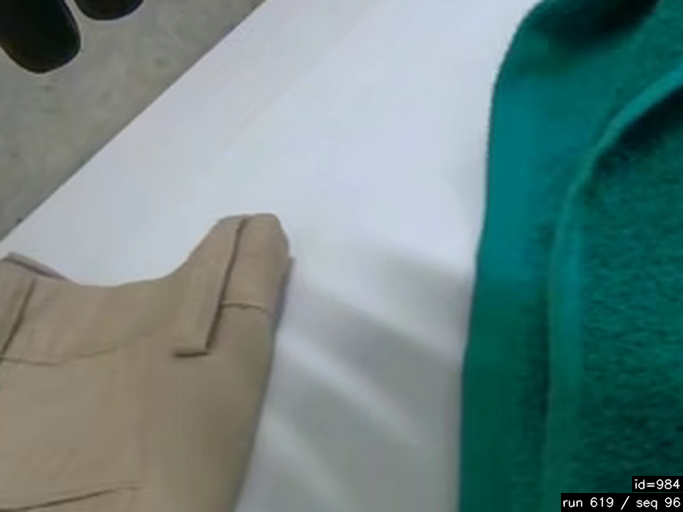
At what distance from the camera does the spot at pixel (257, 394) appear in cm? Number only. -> 26.1
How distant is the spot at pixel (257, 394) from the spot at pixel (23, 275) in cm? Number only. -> 16.4
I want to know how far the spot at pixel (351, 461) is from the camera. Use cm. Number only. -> 22.5
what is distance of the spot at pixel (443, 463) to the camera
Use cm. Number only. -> 20.9
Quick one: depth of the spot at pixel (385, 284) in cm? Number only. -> 27.2
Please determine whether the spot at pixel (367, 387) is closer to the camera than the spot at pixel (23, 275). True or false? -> True.
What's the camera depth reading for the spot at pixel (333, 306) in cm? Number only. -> 27.7
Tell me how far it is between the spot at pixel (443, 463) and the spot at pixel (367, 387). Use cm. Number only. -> 4.0
